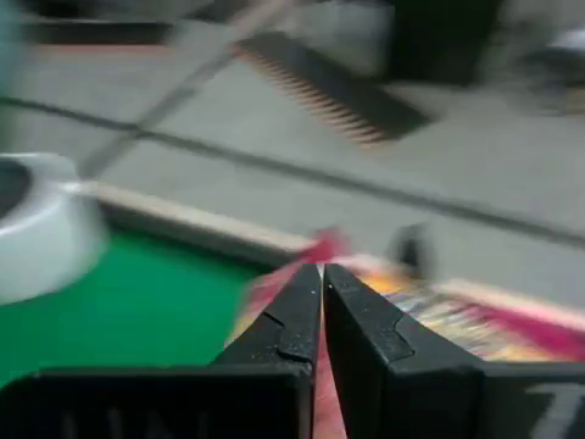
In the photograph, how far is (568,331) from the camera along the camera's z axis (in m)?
0.22

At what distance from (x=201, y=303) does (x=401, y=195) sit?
1432 millimetres

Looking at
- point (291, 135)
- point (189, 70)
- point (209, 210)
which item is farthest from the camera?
point (189, 70)

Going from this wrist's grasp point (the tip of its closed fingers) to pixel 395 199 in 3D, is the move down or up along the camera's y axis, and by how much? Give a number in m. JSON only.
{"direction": "up", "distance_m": 0.100}

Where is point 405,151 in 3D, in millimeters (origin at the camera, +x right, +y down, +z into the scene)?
(520, -313, 1841)

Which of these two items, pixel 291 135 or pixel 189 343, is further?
pixel 291 135

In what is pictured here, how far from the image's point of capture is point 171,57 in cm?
249.1

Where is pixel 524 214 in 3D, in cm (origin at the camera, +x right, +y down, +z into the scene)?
(92.5, -2.2, 158.2)

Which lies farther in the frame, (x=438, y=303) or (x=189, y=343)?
(x=189, y=343)

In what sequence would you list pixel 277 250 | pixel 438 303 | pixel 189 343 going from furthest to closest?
pixel 277 250 > pixel 189 343 > pixel 438 303

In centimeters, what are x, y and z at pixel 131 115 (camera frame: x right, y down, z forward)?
(-82.3, -53.1, 201.5)

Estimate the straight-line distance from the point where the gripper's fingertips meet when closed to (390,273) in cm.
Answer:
13.7

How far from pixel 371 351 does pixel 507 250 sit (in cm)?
158.2

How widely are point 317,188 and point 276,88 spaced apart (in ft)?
2.85

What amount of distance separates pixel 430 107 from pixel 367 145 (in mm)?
534

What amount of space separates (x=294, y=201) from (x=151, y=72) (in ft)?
4.54

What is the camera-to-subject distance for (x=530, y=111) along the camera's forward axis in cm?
213.1

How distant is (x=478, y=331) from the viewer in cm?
20.9

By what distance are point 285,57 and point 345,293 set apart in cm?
262.4

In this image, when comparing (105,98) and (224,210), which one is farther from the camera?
(105,98)

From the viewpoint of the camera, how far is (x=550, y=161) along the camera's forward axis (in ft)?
5.98

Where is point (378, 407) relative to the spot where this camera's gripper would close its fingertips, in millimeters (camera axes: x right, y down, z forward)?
(4, 13, -43)

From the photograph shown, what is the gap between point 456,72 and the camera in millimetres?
2214

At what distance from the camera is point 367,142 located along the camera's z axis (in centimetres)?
188.2

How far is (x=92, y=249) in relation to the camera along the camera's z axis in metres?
0.34

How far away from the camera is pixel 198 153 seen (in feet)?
5.91

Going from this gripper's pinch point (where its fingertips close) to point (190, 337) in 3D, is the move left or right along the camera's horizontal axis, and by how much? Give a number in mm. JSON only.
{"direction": "left", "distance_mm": 83}
